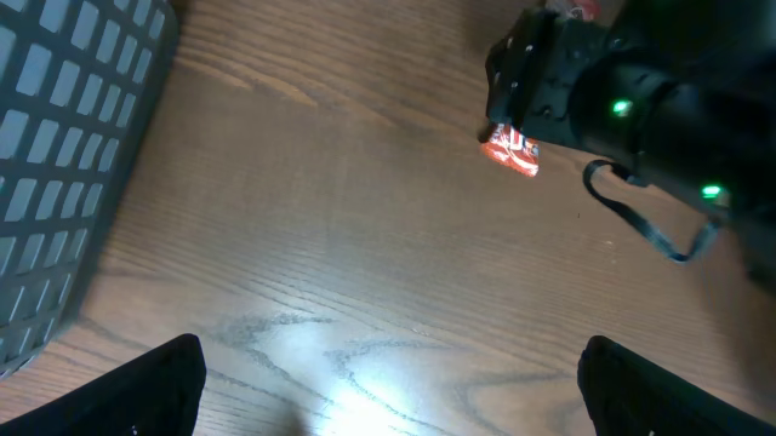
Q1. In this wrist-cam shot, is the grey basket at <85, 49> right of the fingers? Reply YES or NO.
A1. NO

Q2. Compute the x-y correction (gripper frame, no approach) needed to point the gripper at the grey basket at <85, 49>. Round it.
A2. 18 cm left / 6 cm up.

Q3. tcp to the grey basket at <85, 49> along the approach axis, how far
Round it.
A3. 19 cm forward.

